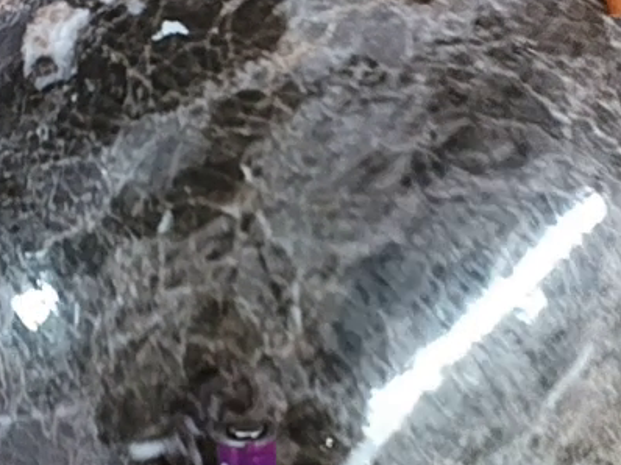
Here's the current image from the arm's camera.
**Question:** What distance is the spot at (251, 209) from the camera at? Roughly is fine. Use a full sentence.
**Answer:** From the lens, the spot at (251, 209) is about 4 inches away.

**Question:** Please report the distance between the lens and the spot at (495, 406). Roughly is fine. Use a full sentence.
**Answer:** The range from the camera to the spot at (495, 406) is 4 inches.

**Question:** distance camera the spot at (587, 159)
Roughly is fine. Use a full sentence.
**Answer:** From where the picture was taken, the spot at (587, 159) is about 4 inches away.

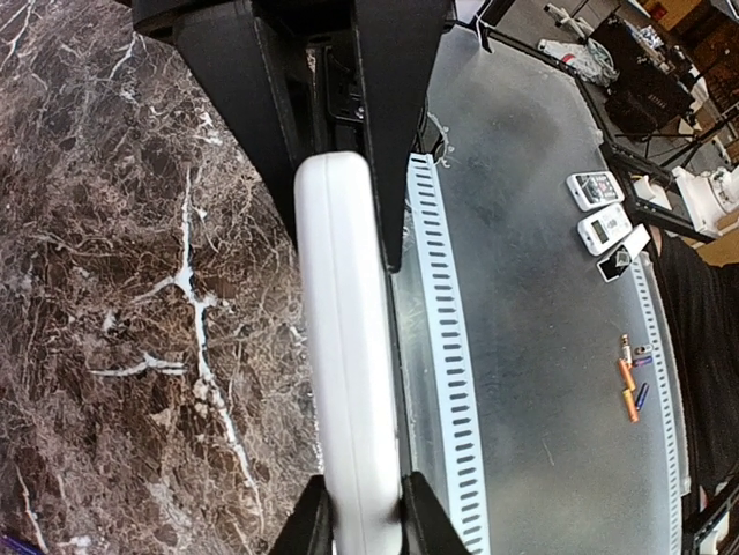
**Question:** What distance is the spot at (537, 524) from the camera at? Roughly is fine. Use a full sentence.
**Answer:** From the lens, the spot at (537, 524) is about 12 inches away.

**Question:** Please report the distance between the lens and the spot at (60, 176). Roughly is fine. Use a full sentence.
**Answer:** The range from the camera to the spot at (60, 176) is 10 inches.

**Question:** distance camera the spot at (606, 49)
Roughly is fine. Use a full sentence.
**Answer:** From where the picture was taken, the spot at (606, 49) is about 98 inches away.

